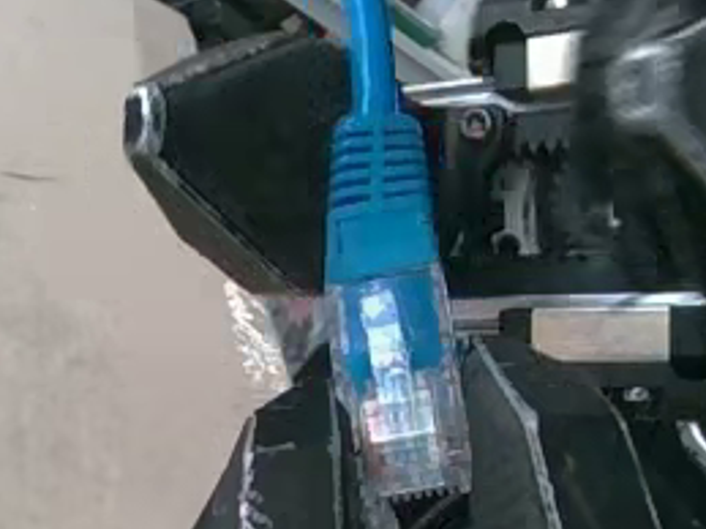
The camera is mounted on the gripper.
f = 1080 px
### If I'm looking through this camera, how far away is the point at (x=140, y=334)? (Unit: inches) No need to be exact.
14in

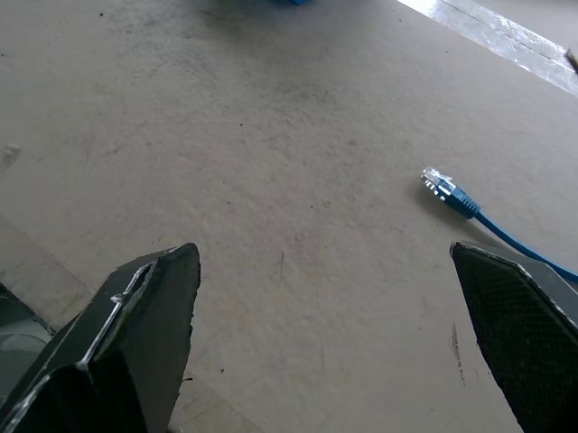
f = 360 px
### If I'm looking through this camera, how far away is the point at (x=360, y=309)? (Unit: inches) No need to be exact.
7in

